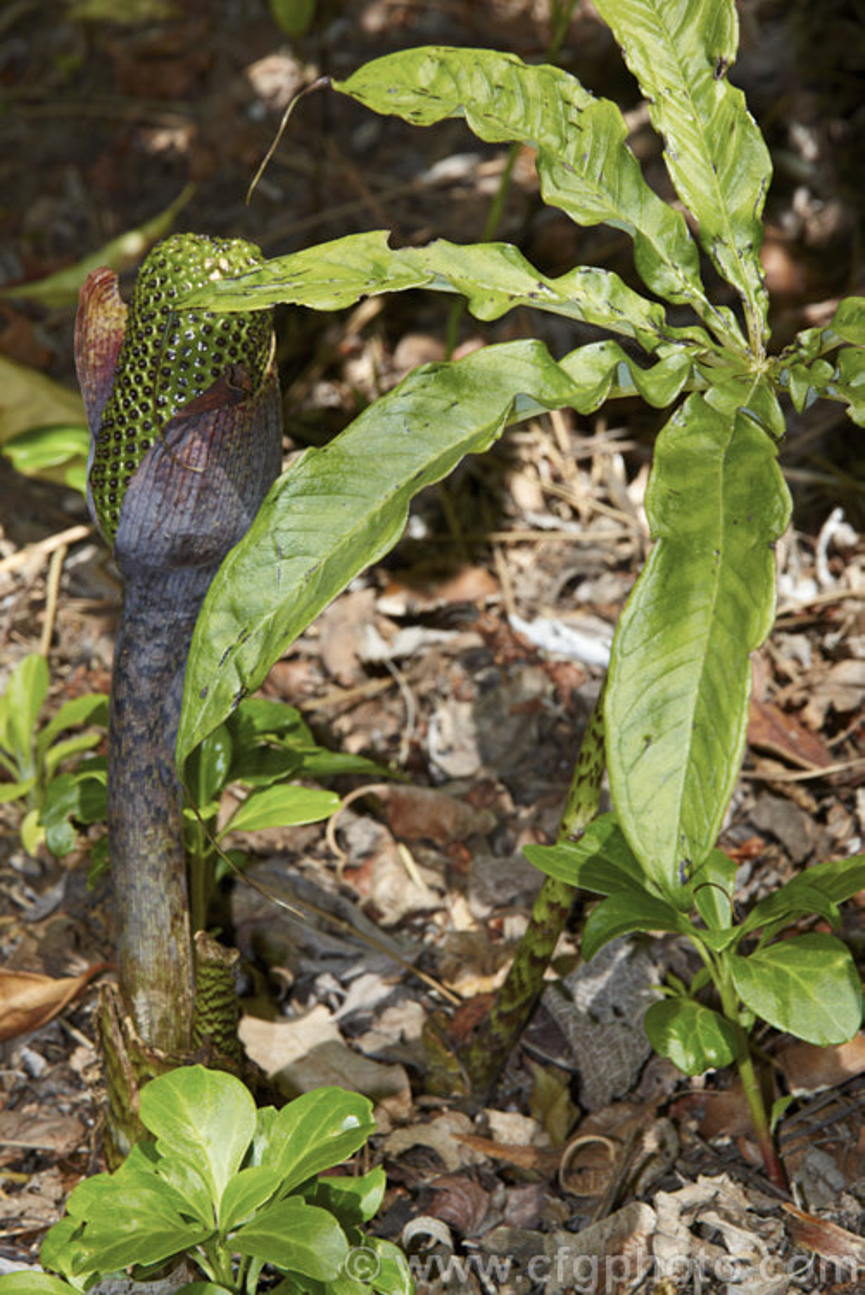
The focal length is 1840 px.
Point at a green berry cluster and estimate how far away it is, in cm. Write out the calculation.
Location: (170, 358)
Opposite edges: (101, 527), (228, 240)
Apparent size = sqrt((228 - 101)^2 + (527 - 240)^2) = 314 px
True size: about 9.6 cm
Depth = focal length * true size / apparent size = 1840 * 9.6 / 314 = 56.3 cm
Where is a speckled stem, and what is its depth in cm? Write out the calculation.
Location: (151, 803)
Opposite edges: (151, 572), (151, 1045)
Apparent size = 1045 - 572 = 473 px
True size: about 15.9 cm
Depth = focal length * true size / apparent size = 1840 * 15.9 / 473 = 61.9 cm
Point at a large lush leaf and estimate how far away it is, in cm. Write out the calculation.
Location: (442, 271)
Opposite edges: (194, 292), (707, 339)
Apparent size = sqrt((707 - 194)^2 + (339 - 292)^2) = 515 px
True size: about 14.9 cm
Depth = focal length * true size / apparent size = 1840 * 14.9 / 515 = 53.2 cm
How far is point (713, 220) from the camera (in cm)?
55.7
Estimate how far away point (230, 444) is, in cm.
57.1
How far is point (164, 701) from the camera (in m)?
0.611
